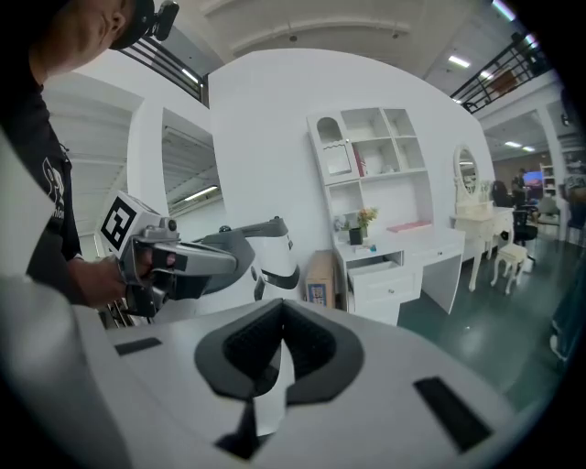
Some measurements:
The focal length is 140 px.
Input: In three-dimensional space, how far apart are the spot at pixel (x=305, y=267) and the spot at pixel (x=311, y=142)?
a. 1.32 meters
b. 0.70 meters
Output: a.
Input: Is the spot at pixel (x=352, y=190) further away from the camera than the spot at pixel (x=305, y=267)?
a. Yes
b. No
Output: b.
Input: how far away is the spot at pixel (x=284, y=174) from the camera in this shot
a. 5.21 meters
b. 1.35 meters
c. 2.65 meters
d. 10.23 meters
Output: b.
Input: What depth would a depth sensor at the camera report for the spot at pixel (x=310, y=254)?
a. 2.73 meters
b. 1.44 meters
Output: b.
